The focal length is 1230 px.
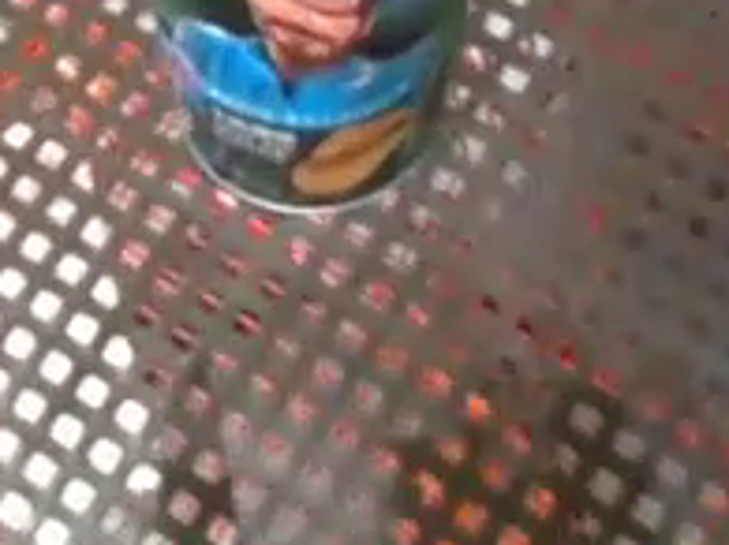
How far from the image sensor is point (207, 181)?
0.288 m

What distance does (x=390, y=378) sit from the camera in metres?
0.279

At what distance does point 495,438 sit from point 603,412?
0.024 meters

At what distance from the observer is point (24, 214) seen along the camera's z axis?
0.285 meters

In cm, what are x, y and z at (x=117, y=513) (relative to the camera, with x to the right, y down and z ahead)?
(-5.7, 5.4, 26.9)

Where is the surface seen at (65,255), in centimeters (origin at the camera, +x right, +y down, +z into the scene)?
(-7.2, -0.4, 28.3)

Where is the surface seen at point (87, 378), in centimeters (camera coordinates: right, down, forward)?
(-6.5, 2.4, 27.6)

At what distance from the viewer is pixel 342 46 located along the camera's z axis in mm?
210

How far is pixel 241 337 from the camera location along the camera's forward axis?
0.916 feet

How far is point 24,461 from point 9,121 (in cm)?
8.4

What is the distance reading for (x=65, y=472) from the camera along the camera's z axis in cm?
27.0

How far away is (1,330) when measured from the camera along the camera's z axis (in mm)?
277

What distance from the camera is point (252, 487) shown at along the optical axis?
0.272 meters

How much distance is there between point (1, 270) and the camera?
28.1cm
